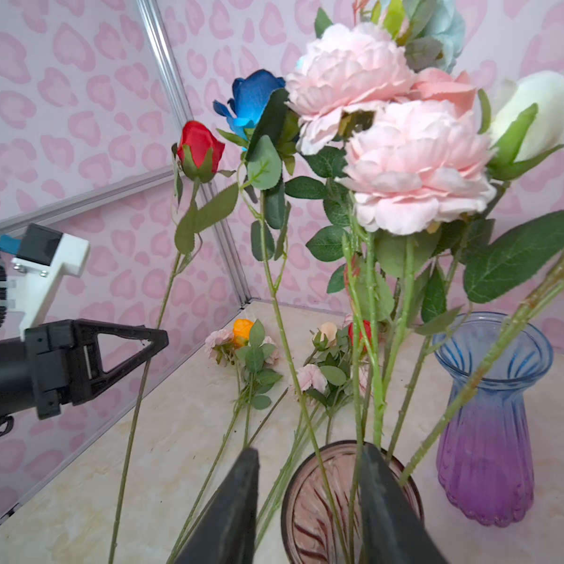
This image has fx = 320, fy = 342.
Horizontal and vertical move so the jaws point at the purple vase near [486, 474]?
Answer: right: 19.3 cm and down: 23.1 cm
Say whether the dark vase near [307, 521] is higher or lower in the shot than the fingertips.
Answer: lower
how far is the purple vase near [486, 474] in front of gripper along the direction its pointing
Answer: 14.8 cm
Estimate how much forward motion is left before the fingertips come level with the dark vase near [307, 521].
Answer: 7.1 cm
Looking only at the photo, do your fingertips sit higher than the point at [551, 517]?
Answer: yes
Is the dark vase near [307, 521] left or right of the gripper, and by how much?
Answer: right: 0.3 cm
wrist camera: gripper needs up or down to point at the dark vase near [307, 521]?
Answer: down
